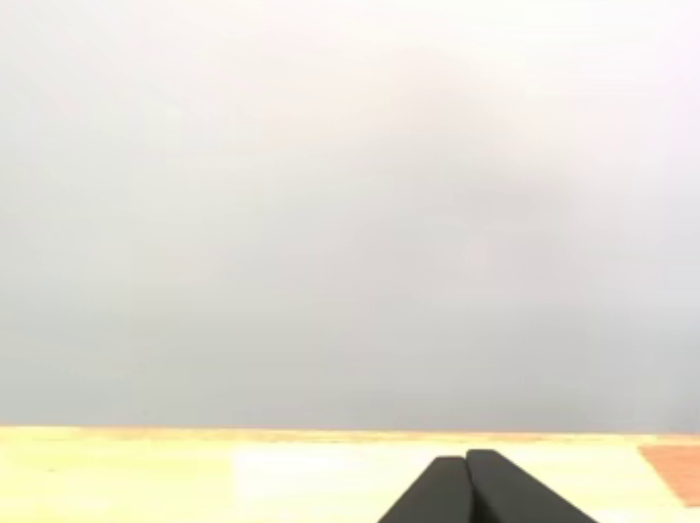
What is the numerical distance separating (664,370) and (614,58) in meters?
0.444

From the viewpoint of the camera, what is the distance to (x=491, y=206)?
1.050 metres

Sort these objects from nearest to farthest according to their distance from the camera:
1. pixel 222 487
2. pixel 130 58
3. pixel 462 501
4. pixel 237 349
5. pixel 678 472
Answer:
pixel 462 501, pixel 222 487, pixel 678 472, pixel 130 58, pixel 237 349

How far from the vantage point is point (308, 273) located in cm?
105.4

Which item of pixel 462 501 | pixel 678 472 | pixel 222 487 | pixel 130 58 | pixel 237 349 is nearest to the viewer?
pixel 462 501

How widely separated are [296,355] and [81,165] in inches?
14.09

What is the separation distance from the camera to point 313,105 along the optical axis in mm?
1001

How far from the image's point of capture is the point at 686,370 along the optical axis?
1140 millimetres

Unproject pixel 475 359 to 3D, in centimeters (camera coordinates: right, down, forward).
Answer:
(17.3, 13.7, 110.5)

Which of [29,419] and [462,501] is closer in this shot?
[462,501]

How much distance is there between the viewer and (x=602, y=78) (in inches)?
40.10

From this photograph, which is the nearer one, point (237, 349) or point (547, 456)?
point (547, 456)

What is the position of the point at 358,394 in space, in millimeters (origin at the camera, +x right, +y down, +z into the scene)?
(12, 185, 1104)

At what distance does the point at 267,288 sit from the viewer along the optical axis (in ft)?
3.460

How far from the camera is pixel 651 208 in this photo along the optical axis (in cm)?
106.9

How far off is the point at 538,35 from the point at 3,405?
830 millimetres

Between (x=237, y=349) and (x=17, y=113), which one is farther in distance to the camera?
(x=237, y=349)

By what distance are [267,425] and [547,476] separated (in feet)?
2.187

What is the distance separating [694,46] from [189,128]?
0.634 metres

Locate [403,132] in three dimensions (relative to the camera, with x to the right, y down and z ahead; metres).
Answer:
(0.067, -0.158, 1.017)

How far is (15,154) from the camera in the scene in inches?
39.00

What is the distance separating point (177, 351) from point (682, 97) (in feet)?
2.395

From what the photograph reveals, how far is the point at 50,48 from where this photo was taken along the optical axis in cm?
96.5
